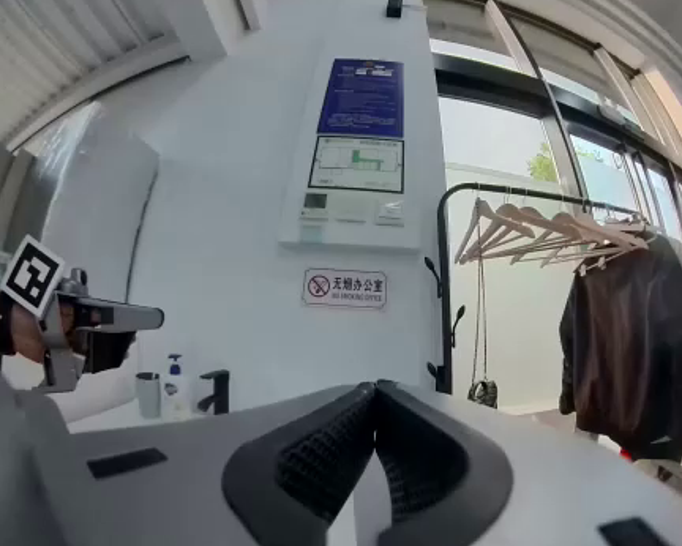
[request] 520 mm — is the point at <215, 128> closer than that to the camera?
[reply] no
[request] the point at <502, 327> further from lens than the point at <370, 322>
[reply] yes
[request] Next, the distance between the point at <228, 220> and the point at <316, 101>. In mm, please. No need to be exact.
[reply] 548 mm
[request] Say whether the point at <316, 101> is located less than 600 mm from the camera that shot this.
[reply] no
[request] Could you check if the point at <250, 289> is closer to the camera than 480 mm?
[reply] no
